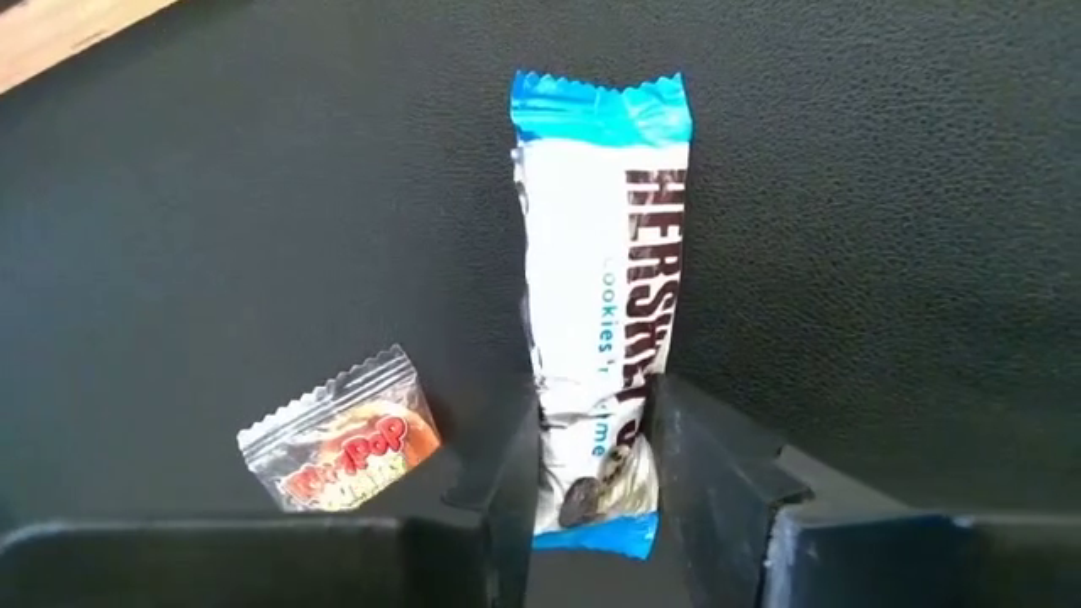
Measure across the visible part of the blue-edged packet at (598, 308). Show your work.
Physical span ≈ 7.4 cm
Endpoints: (596, 549), (601, 86)
Apparent span = √((601 − 596)² + (549 − 86)²) = 463 px
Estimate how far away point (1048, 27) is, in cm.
7.5
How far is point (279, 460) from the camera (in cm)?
9.9
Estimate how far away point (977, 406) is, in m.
0.087
